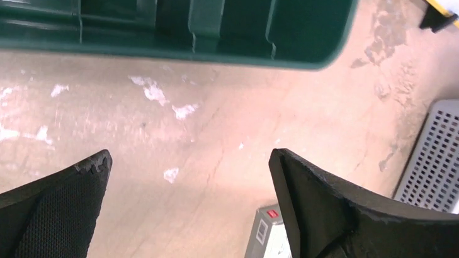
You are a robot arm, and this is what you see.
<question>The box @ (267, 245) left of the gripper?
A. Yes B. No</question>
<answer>B.</answer>
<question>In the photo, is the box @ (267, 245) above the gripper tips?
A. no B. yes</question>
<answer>A.</answer>
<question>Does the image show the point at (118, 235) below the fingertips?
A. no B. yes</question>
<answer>B.</answer>
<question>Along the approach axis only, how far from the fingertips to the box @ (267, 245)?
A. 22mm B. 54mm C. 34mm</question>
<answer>A.</answer>
